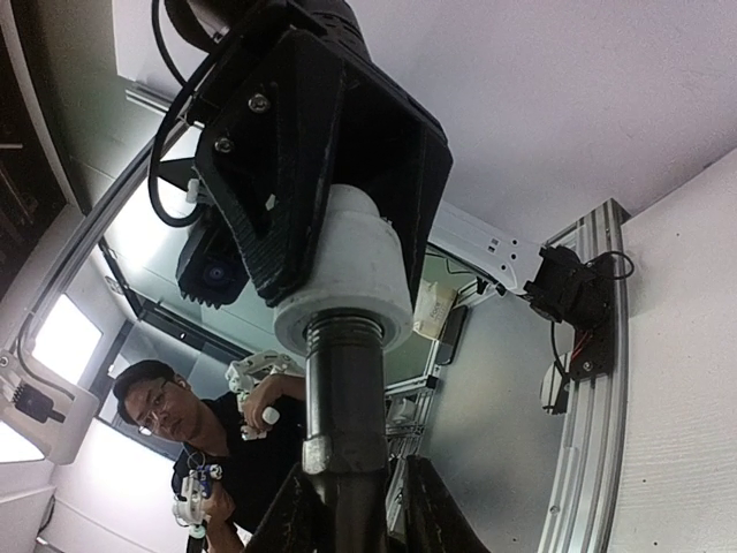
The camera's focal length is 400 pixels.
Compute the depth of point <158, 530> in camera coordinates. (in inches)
107.3 in
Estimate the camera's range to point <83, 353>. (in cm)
302.3 cm
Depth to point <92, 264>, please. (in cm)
284.5 cm
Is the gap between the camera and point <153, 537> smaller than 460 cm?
Yes
